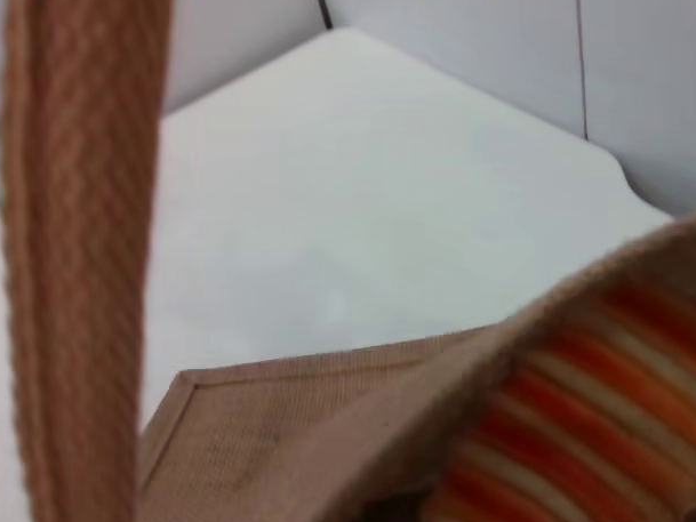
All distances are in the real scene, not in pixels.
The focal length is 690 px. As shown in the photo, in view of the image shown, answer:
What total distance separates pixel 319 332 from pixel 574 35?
0.845ft

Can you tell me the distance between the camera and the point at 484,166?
519mm

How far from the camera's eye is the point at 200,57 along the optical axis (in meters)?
0.755

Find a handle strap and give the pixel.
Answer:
(84,263)

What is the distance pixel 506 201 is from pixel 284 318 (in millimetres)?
174

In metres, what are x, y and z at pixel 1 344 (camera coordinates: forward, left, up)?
(0.518, 0.254, -0.061)

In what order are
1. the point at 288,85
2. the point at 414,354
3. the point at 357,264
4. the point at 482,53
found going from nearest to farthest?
the point at 414,354 → the point at 357,264 → the point at 482,53 → the point at 288,85

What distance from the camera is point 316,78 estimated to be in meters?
0.713

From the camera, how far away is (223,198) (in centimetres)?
58.9

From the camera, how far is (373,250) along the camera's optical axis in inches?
18.96

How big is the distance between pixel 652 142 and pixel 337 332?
0.237 meters

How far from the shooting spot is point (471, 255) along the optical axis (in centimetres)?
44.9

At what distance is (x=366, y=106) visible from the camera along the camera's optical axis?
638mm

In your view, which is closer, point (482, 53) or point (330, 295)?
point (330, 295)

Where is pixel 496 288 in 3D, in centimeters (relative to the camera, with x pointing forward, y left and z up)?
(42.1, -9.1, -1.7)

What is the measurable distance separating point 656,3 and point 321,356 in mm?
275

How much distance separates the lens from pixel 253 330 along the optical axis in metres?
0.454

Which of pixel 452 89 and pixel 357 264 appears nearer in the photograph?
pixel 357 264
